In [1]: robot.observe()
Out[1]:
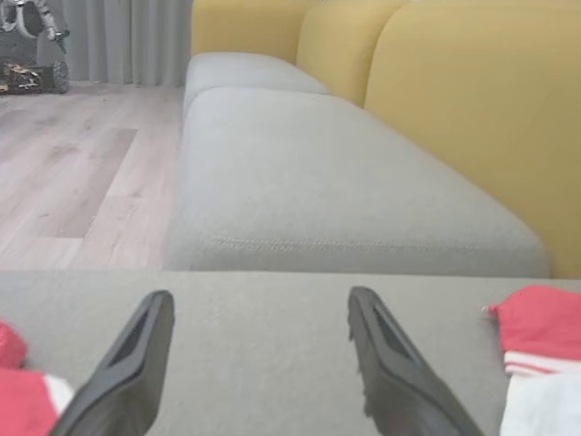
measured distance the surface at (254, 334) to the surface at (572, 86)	67.2 cm.
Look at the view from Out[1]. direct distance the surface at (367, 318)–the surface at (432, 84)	116.2 cm.
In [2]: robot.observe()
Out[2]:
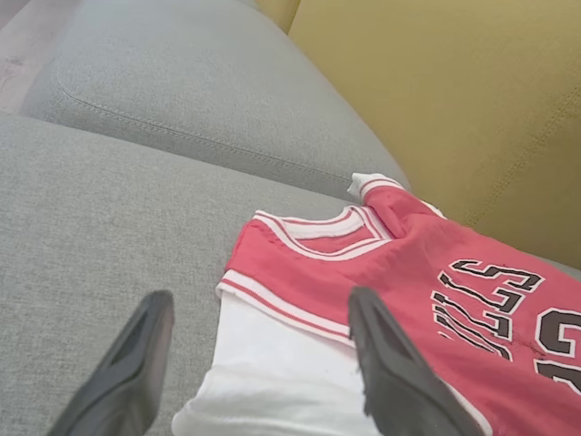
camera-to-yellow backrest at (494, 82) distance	69.2 cm.
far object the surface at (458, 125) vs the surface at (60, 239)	The surface at (458, 125).
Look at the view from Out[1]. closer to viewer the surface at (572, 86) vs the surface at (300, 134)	The surface at (572, 86).
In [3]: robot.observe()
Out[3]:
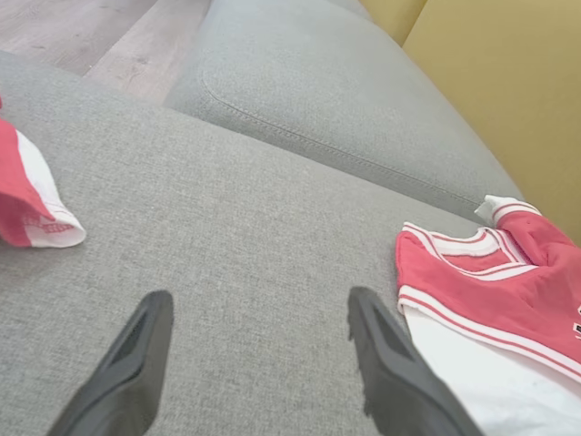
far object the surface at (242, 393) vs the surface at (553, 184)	The surface at (553, 184).
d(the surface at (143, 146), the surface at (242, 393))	19.2 cm.
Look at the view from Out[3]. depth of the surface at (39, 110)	29.0 cm.
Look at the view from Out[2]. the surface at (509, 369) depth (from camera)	23.8 cm.
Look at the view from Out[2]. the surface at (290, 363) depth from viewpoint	21.1 cm.
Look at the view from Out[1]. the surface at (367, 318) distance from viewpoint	9.2 cm.
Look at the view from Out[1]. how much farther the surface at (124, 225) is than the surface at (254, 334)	95.4 cm.
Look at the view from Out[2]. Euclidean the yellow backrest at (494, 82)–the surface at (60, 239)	66.0 cm.
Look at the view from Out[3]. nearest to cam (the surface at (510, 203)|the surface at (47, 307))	The surface at (47, 307).
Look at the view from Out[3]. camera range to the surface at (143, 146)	30.0 cm.
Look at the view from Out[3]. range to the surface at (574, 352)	26.3 cm.
